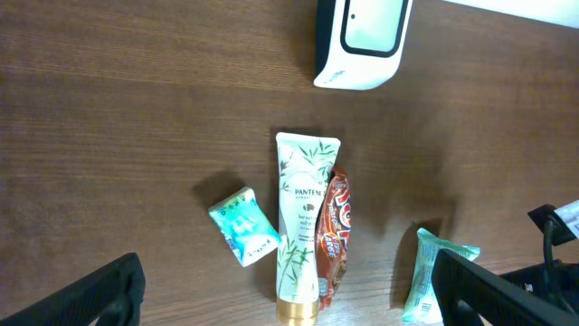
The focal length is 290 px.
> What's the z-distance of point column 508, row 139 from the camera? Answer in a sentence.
As far as I can tell, point column 508, row 139 is 47.7cm from the camera.
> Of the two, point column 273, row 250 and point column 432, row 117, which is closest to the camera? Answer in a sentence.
Of point column 273, row 250 and point column 432, row 117, nearest the camera position is point column 273, row 250.
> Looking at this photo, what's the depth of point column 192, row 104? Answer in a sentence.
The z-distance from the camera to point column 192, row 104 is 32.5cm.
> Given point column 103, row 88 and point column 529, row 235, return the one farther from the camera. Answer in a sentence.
Ranking point column 103, row 88 and point column 529, row 235 by depth, the farther comes out as point column 529, row 235.
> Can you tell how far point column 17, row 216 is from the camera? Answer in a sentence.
In camera coordinates, point column 17, row 216 has a depth of 27.7cm.
